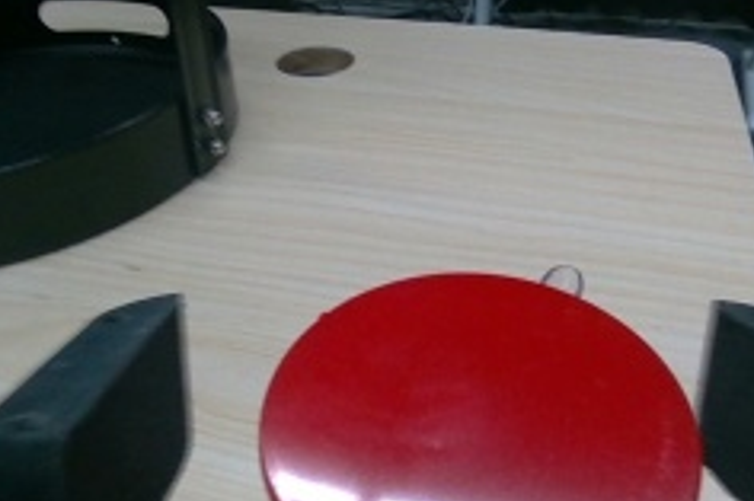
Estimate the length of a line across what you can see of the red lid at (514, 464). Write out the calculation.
Real size ≈ 3.8 cm
Edge pixels: (263, 464), (698, 464)
Apparent size = 698 - 263 = 435 px
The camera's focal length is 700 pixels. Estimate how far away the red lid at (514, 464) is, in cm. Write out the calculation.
Distance = focal length * real size / apparent size = 700 * 3.8 / 435 = 6.1 cm
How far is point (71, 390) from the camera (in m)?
0.068
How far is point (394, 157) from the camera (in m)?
0.343
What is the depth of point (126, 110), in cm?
39.0
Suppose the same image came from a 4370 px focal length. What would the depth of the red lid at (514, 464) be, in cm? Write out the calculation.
Distance = focal length * real size / apparent size = 4370 * 3.8 / 435 = 38.2 cm
